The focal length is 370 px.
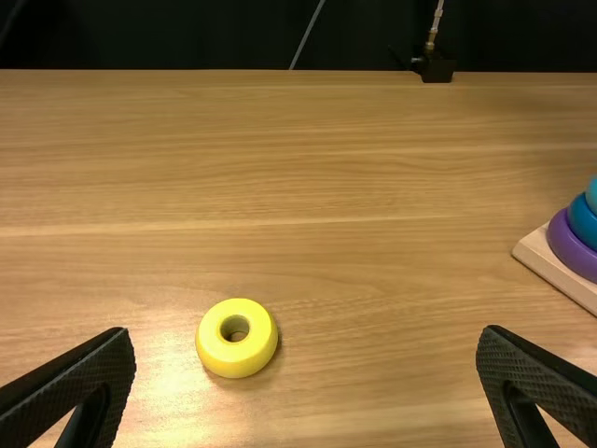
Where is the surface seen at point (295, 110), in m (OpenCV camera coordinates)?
(-0.008, -0.144, 0.470)

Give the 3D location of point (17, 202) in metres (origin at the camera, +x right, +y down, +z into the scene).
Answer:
(-0.251, -0.018, 0.319)

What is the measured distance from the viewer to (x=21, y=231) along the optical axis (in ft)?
0.960

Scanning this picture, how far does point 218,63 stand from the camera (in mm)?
600

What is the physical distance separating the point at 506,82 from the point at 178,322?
23.71 inches

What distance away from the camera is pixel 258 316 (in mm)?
220

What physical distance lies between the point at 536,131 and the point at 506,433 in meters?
0.490

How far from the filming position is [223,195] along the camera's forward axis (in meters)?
0.337

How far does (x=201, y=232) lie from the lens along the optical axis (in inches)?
11.81

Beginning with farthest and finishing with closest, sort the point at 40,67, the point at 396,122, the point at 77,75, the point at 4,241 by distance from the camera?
the point at 40,67 > the point at 77,75 > the point at 396,122 > the point at 4,241

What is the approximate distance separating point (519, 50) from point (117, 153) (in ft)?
2.397

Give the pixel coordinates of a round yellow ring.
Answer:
[234,361]

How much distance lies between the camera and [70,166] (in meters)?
0.361

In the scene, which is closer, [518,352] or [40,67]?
[518,352]

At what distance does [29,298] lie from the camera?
246 mm

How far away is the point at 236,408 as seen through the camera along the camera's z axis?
0.654 ft

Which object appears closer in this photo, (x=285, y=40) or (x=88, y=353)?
(x=88, y=353)

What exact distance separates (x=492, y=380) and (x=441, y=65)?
56.8 cm
